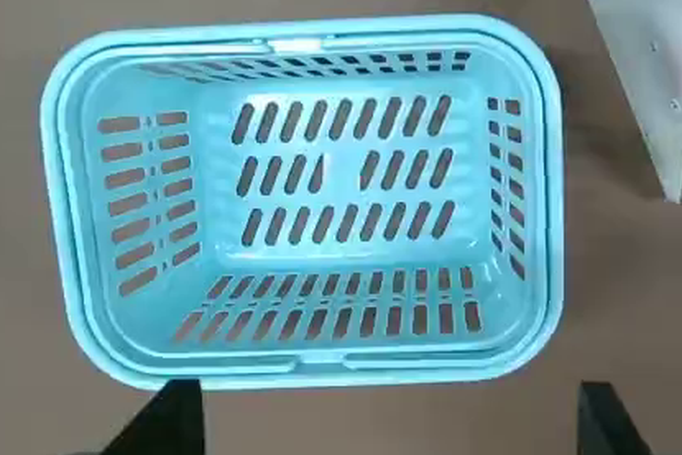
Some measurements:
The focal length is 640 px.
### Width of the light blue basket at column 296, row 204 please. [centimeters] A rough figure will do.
The light blue basket at column 296, row 204 measures 32cm across.

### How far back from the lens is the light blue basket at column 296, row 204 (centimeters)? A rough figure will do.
The photo places the light blue basket at column 296, row 204 at a depth of 58cm.

